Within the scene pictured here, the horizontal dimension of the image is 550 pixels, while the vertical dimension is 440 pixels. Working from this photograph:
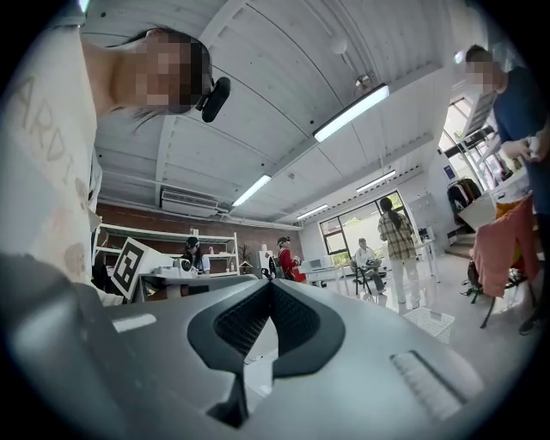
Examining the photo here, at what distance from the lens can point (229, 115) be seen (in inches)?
55.79

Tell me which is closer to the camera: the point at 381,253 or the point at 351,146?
the point at 351,146

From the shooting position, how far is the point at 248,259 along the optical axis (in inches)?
154.25

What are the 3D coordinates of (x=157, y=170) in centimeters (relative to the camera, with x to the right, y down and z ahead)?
(-197.2, -77.5, 170.7)

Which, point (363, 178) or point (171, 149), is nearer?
point (171, 149)

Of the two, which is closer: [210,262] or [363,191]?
[210,262]

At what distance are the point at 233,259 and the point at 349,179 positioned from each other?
3.81m

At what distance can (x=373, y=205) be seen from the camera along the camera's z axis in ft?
14.36

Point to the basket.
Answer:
(430, 320)

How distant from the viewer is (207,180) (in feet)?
8.37

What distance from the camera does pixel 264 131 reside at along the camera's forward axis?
176.8 cm

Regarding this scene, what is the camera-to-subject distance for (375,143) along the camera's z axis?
2118 millimetres

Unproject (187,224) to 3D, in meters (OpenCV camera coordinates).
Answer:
(-2.292, 0.233, 3.101)

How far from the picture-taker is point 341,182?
3.33 m

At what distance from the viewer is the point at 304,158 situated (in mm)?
2431

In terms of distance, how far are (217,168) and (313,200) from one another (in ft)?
9.44

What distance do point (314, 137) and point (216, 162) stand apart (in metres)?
1.70

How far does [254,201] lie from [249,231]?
4.033 feet
